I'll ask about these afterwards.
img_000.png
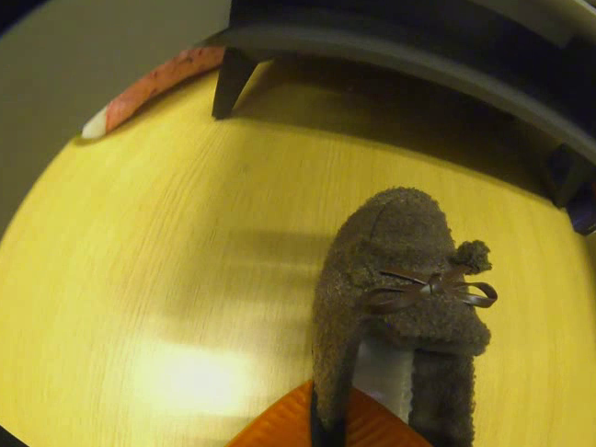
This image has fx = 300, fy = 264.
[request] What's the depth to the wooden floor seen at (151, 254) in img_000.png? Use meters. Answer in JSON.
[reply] {"value_m": 0.21}
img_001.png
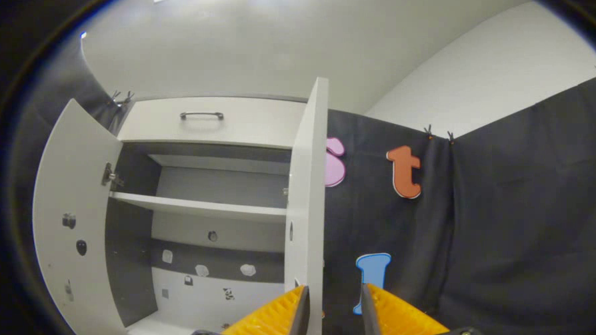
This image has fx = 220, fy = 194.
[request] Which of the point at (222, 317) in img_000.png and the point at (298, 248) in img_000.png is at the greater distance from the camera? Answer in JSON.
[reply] {"value": "point at (298, 248) in img_000.png"}
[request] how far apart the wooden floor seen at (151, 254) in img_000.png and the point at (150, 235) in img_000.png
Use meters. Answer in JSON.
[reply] {"value_m": 0.02}
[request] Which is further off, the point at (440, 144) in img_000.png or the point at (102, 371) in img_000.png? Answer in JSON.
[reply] {"value": "point at (440, 144) in img_000.png"}
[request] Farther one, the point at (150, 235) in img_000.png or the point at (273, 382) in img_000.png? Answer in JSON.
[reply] {"value": "point at (150, 235) in img_000.png"}
